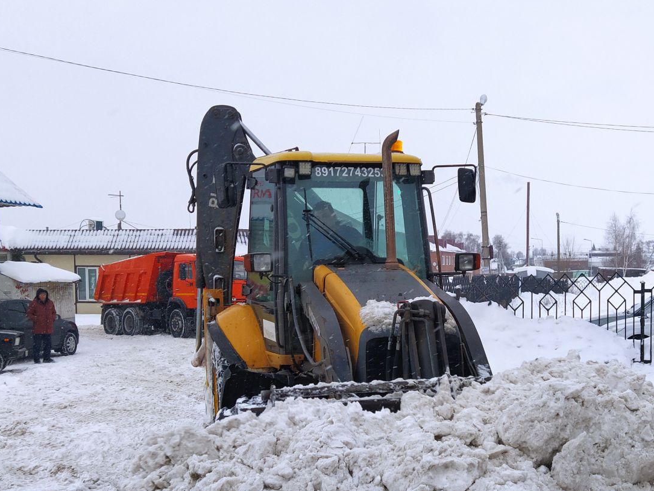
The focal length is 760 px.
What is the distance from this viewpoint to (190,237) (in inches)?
1526

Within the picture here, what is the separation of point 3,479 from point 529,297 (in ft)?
70.0

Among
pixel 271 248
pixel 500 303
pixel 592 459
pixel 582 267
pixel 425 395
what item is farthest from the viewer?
pixel 582 267

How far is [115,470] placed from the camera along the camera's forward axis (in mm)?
7263

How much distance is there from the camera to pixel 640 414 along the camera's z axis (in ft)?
12.2

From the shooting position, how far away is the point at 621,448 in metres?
3.63

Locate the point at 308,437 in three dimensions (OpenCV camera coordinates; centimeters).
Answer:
(-10, 102, 400)

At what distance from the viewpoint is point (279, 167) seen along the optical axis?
256 inches

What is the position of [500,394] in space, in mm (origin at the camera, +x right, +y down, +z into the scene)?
(991, 852, 4233)

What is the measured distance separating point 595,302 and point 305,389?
19335 millimetres

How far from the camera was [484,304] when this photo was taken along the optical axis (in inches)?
670

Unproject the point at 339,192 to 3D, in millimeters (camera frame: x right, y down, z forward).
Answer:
(114, -448, 6694)

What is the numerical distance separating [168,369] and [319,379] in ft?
33.3

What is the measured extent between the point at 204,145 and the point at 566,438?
6101 millimetres

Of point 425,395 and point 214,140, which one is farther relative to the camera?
point 214,140

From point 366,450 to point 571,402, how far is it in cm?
107

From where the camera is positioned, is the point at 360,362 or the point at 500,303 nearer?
the point at 360,362

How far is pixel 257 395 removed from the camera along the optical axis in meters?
6.16

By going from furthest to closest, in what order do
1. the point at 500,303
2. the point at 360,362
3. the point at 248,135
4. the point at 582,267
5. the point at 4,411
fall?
1. the point at 582,267
2. the point at 500,303
3. the point at 4,411
4. the point at 248,135
5. the point at 360,362

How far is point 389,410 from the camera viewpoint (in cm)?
454

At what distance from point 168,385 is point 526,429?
408 inches

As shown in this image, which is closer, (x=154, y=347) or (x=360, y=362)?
(x=360, y=362)

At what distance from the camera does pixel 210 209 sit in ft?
28.5
